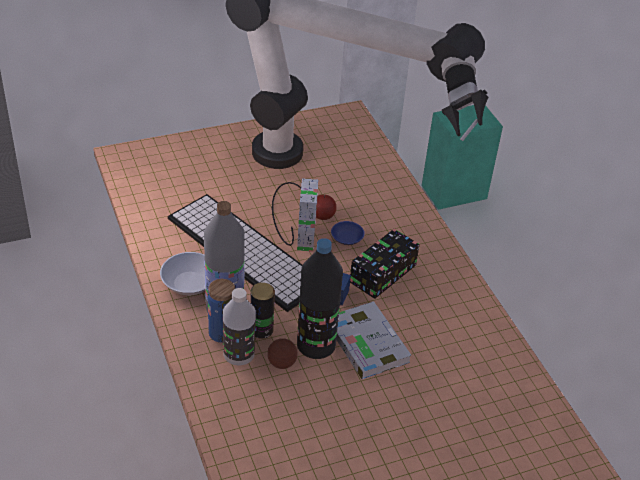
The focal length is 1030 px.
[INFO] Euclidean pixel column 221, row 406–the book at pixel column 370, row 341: 0.37 m
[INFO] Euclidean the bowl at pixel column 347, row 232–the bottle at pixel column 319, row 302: 0.46 m
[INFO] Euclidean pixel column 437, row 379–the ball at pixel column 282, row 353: 0.35 m
